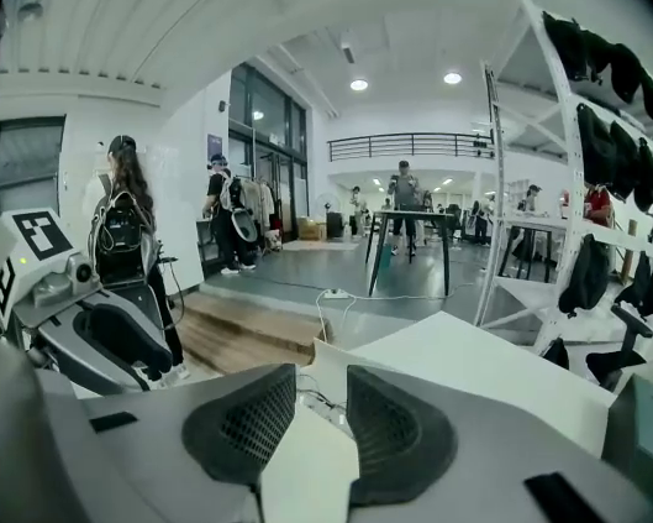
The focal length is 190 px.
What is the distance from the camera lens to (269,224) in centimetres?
381.8

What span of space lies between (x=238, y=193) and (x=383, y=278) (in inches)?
83.30

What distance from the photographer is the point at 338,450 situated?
5.66 inches

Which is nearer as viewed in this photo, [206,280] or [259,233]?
[206,280]

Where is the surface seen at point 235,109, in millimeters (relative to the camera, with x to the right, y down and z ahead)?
(-1877, -3227, 3146)

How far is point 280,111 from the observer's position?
440.1 cm

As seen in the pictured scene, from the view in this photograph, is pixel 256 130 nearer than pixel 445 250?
No

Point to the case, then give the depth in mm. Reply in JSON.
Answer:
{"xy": [322, 372], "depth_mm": 262}

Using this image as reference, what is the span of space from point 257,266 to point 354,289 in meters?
1.710

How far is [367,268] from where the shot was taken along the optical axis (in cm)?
243.1

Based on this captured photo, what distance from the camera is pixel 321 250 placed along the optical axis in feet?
12.611

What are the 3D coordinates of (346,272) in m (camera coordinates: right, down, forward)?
(0.245, 0.136, 2.310)

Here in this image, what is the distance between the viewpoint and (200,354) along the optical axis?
121.0 cm

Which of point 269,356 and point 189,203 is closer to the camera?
point 269,356

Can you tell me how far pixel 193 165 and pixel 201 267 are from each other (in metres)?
1.578

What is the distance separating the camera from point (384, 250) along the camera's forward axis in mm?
2469

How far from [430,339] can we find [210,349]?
1578mm

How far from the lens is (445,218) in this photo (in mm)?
1418
